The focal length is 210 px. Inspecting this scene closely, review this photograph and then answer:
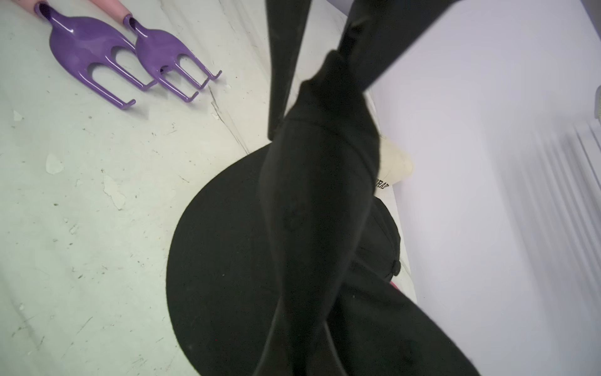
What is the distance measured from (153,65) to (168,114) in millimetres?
54

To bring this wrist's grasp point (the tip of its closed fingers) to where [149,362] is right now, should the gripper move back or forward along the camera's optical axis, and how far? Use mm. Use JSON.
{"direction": "forward", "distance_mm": 101}

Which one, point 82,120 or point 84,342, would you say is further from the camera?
point 82,120

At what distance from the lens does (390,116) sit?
0.586m

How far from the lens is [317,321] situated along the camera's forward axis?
6.4 cm

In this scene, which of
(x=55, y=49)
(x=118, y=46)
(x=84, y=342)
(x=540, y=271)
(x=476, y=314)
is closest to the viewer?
(x=84, y=342)

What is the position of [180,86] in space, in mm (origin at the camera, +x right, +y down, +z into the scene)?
(-152, -118, 275)

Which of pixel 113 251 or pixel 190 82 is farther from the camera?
pixel 190 82

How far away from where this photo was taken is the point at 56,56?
203 millimetres

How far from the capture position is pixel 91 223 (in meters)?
0.195

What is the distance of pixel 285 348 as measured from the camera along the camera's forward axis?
0.063m

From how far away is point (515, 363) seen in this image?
376 mm

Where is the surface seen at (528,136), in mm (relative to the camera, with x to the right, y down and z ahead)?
(415, -78, 377)

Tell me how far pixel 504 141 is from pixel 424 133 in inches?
5.79

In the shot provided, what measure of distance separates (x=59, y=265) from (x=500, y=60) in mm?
704

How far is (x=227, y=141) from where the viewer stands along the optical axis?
0.973 ft

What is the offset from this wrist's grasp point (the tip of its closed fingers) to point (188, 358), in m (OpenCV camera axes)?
(-0.091, 0.085, 0.080)

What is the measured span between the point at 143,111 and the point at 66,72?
0.223 ft

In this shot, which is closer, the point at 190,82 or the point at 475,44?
the point at 190,82

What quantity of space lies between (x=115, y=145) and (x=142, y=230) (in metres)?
0.088

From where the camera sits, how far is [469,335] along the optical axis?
427 millimetres

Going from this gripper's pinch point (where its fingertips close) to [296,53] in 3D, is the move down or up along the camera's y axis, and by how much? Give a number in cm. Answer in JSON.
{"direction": "up", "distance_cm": 9.5}

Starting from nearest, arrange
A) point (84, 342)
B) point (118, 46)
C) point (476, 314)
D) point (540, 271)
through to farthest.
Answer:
point (84, 342) → point (118, 46) → point (540, 271) → point (476, 314)

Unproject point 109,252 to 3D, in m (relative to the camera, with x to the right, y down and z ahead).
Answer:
(-0.176, 0.060, 0.198)

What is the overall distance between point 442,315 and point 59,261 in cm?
63.3

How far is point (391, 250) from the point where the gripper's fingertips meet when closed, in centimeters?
17.8

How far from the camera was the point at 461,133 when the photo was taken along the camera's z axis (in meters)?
0.456
